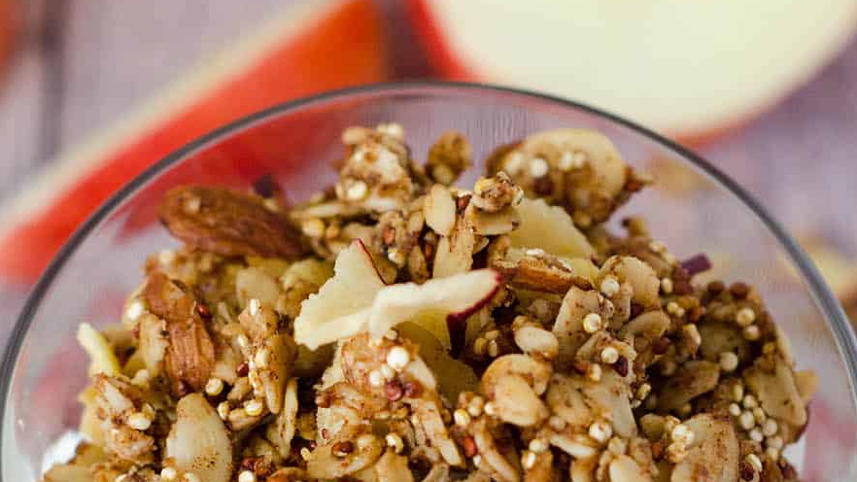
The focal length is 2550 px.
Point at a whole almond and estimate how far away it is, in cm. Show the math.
Position in the image: (230, 223)
Edge pixels: (160, 205), (307, 245)
Size in the image = √((307 − 160)² + (245 − 205)²) = 152 px
Real size ≈ 1.5 cm
Distance = focal length × real size ÷ size in the image = 2550 × 1.5 ÷ 152 = 25.2 cm
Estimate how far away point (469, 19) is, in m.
0.375
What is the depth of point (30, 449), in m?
0.270
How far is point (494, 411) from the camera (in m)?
0.233
